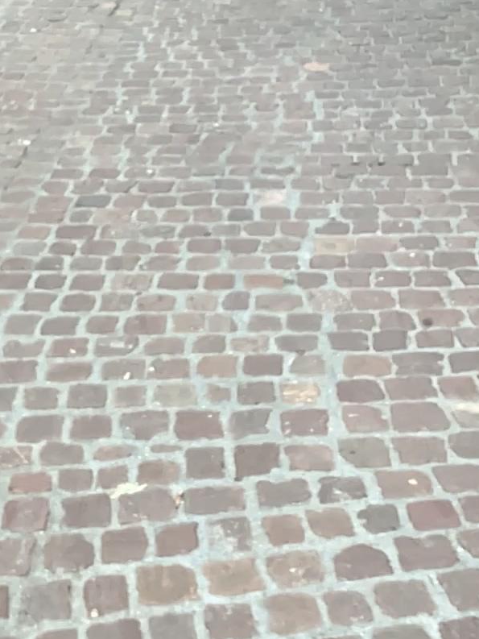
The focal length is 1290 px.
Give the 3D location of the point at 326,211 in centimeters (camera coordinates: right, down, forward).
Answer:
(25, -31, 374)

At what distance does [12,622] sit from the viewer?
7.47 feet

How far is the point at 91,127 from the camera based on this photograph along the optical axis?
14.6ft

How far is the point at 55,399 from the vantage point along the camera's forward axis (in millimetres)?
2893

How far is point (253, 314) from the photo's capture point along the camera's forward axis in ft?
10.5

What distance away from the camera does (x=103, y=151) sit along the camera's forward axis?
4.24 meters

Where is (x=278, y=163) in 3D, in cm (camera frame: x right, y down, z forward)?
(12, -49, 408)

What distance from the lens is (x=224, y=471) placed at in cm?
263

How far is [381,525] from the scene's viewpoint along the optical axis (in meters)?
2.46

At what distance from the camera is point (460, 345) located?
3.03 metres

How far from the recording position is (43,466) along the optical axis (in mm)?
2678
